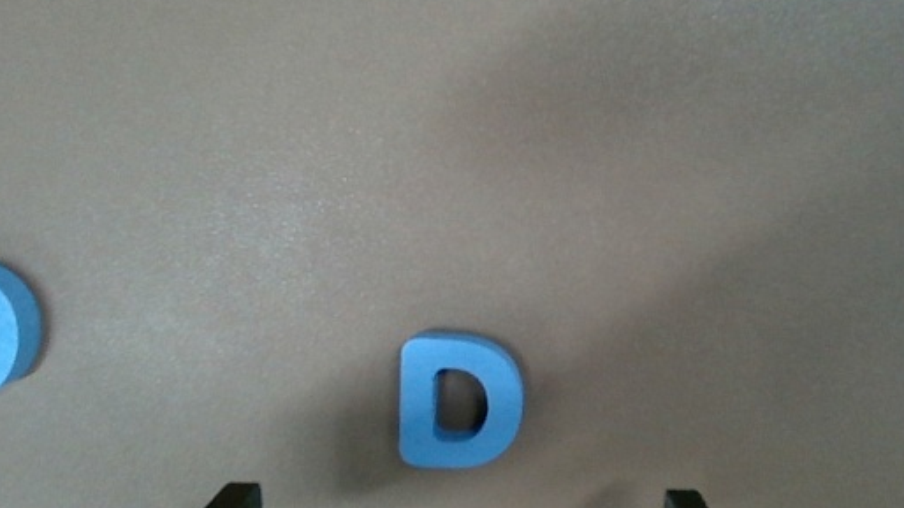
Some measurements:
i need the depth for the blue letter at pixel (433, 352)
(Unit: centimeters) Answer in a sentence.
From the lens, the blue letter at pixel (433, 352) is about 15.8 cm away.
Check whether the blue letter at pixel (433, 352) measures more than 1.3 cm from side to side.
Yes
